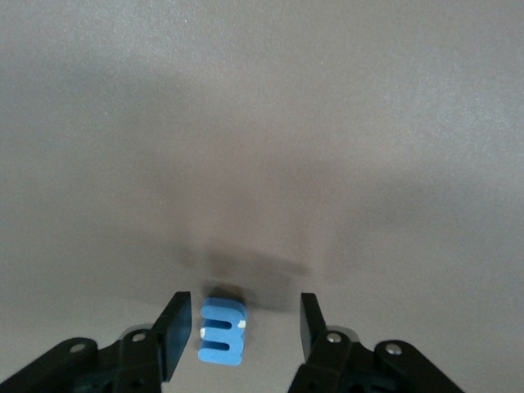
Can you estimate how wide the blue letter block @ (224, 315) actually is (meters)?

0.022 meters

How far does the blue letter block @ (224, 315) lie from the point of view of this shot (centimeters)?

16.4 centimeters

